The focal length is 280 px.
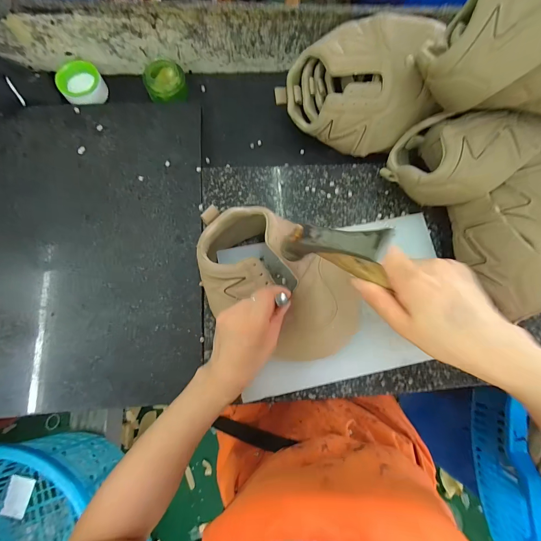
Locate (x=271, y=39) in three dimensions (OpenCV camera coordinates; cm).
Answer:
(0.3, -36.1, 45.7)

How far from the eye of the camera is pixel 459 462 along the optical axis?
2.900 ft

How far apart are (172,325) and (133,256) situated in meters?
0.12

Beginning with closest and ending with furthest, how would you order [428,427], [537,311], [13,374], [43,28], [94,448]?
[537,311] → [13,374] → [43,28] → [94,448] → [428,427]

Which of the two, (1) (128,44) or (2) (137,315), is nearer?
(2) (137,315)

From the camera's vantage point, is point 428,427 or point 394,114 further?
point 428,427

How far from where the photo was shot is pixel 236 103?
19.20 inches

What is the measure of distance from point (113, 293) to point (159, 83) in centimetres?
33.9

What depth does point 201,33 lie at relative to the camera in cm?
44.4

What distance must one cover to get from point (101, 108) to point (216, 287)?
1.174ft

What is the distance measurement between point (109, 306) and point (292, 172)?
1.090ft

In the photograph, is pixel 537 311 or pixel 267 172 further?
pixel 267 172

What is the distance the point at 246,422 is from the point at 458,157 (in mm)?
486

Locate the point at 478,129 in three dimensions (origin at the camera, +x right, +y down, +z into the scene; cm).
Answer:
(24.6, -16.5, 33.3)

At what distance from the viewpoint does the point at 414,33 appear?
1.213 ft

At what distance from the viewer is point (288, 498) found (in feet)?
0.69

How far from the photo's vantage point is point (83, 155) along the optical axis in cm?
43.9

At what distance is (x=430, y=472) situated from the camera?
1.294ft

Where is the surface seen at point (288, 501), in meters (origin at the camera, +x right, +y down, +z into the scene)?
(0.014, 0.179, 0.206)

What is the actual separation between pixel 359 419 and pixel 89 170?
552mm

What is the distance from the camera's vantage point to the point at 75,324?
1.237ft

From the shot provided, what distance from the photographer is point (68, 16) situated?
40.9 centimetres

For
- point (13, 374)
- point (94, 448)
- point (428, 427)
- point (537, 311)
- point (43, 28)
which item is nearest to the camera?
point (537, 311)
